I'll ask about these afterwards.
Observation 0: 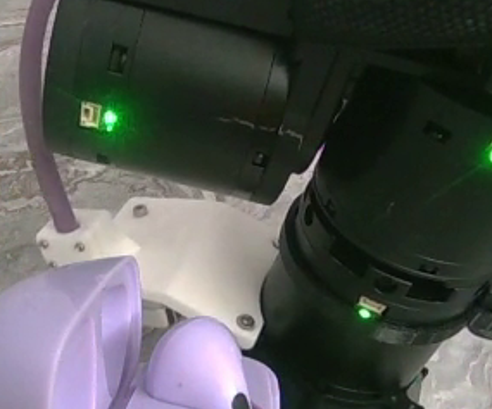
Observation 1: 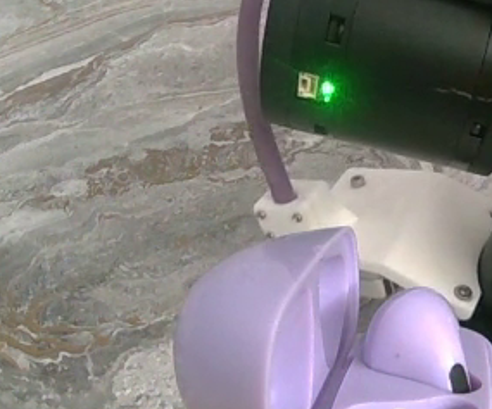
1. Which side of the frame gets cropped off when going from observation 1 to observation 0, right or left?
left
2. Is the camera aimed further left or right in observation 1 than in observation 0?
left
